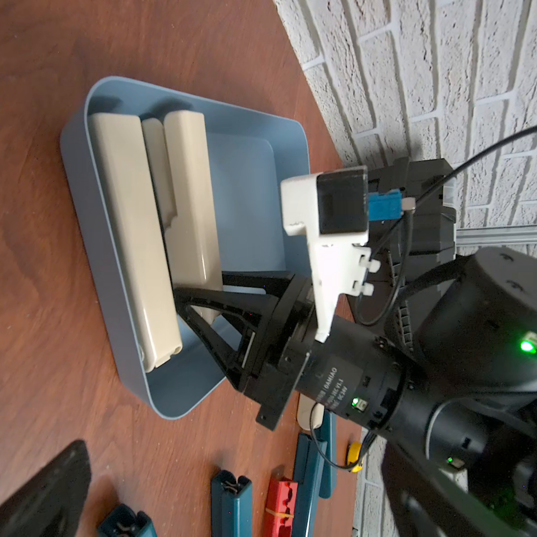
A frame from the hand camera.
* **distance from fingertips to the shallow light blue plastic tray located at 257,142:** 30.8 centimeters
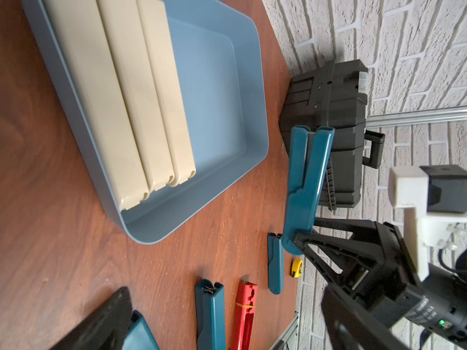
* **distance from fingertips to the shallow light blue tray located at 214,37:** 29.6 centimeters
